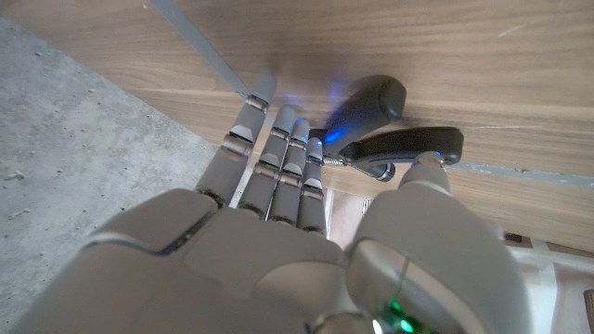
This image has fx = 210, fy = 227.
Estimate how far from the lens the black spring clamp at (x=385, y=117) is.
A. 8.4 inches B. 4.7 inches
B.
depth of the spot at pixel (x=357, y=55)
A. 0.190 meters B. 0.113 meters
B.
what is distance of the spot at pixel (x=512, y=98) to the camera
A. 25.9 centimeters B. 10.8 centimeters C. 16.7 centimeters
B.
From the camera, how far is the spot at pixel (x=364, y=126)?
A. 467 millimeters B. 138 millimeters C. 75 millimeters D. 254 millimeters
B.
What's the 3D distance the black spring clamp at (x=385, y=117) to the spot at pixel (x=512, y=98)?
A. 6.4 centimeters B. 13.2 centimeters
A.
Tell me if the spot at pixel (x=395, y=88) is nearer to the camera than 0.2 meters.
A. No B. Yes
B.
